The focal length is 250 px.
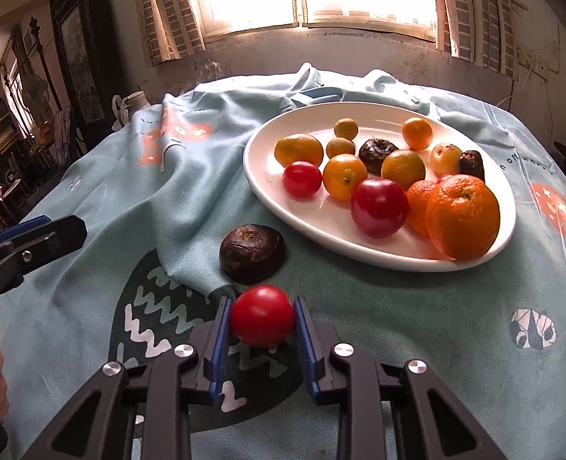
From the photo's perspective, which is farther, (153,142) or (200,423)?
(153,142)

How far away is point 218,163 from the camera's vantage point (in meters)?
0.23

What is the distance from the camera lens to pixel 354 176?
6.49 inches

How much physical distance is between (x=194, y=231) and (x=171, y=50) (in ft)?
3.62

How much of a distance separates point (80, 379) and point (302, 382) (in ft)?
0.50

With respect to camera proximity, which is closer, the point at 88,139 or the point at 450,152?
the point at 450,152

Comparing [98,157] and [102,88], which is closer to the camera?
[98,157]

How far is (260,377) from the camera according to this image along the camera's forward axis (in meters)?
0.12

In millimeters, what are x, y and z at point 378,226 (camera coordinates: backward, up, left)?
(-145, 3, -59)

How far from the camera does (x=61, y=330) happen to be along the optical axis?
0.13 meters

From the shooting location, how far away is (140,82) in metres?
1.13

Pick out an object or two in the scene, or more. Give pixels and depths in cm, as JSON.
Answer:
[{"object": "small red tomato", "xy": [262, 316], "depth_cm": 10.6}, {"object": "dark wrinkled fruit", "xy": [252, 253], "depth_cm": 14.4}]

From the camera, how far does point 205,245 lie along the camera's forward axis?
0.18 meters

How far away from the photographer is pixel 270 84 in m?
0.48

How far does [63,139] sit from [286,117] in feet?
6.21

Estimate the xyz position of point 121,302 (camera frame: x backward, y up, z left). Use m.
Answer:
(-0.151, -0.054, 0.120)

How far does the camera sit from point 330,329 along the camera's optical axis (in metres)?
0.09

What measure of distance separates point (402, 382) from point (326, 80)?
0.54 metres
